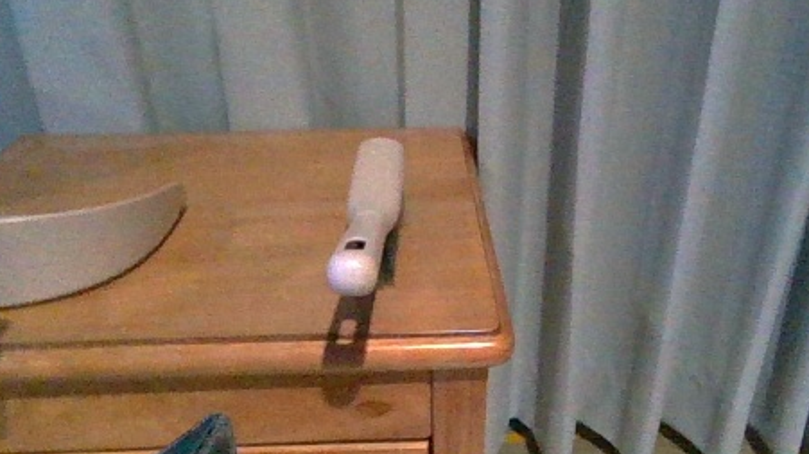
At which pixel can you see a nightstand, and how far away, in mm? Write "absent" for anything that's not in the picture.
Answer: (248, 293), 499 mm
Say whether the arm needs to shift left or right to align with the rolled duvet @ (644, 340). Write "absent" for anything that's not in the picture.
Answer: absent
